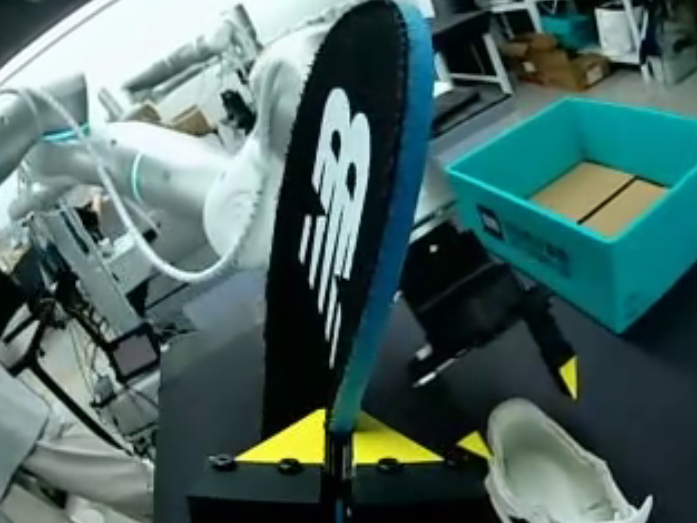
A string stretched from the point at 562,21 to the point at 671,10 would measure 103 centimeters.
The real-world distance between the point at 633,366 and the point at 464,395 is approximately 21 centimeters.
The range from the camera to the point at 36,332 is 163 centimeters.
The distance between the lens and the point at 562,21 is 318 centimeters.
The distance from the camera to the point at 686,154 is 56 centimeters.
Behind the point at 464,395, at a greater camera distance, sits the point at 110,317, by 146 centimeters.
